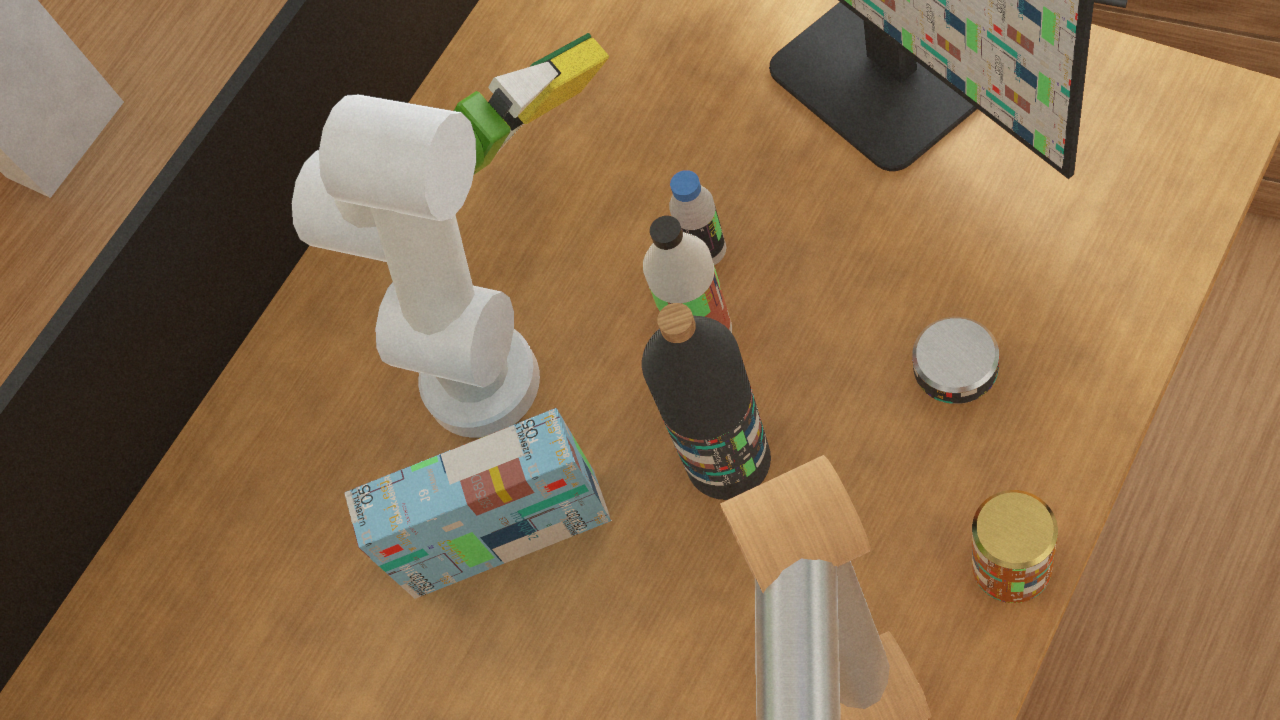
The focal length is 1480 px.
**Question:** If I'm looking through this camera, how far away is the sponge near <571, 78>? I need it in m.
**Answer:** 1.56 m

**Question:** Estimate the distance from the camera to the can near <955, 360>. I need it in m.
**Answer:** 1.47 m

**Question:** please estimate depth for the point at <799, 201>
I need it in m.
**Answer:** 1.63 m

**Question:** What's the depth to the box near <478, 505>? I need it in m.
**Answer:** 1.38 m

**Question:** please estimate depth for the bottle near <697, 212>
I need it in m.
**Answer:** 1.53 m

